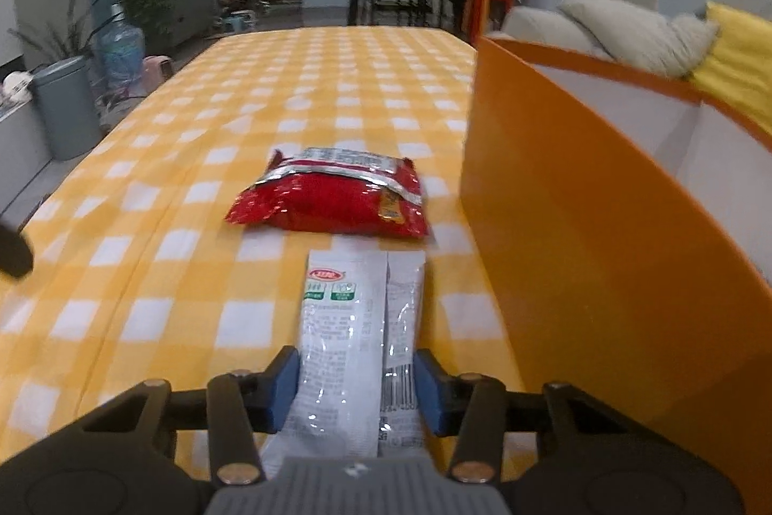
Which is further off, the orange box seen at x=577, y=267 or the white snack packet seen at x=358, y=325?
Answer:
the white snack packet
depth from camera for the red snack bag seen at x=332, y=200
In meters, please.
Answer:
0.231 meters
